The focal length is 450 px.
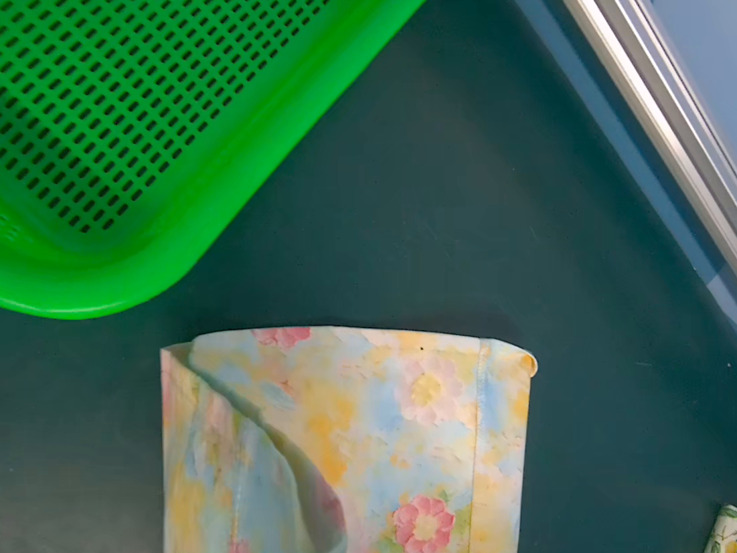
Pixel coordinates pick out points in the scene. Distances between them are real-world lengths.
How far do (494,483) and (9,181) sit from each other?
381 millimetres

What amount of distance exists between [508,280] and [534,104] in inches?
5.90

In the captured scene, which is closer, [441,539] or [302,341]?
[302,341]

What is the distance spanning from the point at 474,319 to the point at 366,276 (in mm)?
104

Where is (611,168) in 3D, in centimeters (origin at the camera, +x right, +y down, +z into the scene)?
(23.2, -9.4, 46.7)

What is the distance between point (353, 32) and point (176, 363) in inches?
7.57

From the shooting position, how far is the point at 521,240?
406 mm

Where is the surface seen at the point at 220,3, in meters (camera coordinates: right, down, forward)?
(-0.098, -0.164, 0.298)

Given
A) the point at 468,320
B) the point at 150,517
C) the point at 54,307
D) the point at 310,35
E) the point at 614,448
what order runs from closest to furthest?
1. the point at 54,307
2. the point at 150,517
3. the point at 310,35
4. the point at 468,320
5. the point at 614,448

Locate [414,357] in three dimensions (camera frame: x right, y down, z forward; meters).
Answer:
(0.033, 0.058, 0.333)

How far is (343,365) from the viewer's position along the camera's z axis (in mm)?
308

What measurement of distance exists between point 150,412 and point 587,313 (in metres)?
0.384

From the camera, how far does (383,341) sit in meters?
0.323

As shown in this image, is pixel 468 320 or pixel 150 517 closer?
pixel 150 517

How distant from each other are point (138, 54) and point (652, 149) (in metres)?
0.436

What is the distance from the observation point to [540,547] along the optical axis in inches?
15.37

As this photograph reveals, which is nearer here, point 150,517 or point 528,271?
point 150,517

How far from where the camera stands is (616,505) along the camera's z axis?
0.439 metres

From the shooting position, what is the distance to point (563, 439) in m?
0.412

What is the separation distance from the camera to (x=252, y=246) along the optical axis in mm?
295

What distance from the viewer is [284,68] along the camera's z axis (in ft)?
1.024

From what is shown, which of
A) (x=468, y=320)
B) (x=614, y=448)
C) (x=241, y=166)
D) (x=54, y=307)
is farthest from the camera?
(x=614, y=448)

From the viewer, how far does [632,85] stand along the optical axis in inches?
14.82
